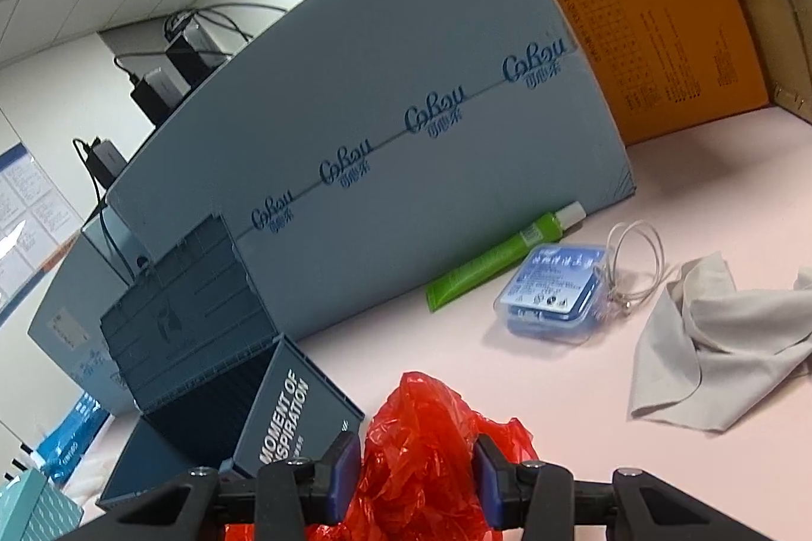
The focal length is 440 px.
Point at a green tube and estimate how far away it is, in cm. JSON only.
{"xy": [549, 226], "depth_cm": 35.0}
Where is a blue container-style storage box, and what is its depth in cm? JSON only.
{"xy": [224, 393], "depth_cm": 33.2}
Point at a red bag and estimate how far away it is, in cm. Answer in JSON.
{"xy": [413, 511], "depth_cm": 12.6}
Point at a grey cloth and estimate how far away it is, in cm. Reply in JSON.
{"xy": [717, 347], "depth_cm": 18.6}
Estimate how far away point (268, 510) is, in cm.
7.7
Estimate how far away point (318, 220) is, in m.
0.388
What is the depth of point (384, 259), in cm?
41.0
